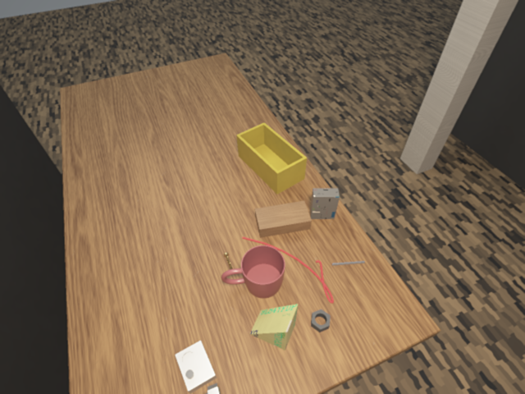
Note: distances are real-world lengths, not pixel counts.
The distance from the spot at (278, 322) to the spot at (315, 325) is 8 centimeters.
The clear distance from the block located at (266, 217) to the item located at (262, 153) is 6 centimeters.
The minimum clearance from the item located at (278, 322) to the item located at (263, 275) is 2 centimeters.
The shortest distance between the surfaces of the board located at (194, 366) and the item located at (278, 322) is 8 centimeters.
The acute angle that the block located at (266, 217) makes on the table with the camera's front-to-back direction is 80°.
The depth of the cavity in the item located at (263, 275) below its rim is 6 centimeters.
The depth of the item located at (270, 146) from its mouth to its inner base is 7 centimeters.
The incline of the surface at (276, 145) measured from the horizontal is 90°.
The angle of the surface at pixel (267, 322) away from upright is 36°.
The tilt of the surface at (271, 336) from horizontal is 89°.
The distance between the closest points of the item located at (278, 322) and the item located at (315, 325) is 3 centimeters.
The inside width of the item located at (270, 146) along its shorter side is 8 centimeters.
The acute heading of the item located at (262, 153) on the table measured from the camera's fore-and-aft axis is 34°.
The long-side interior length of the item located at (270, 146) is 16 centimeters.
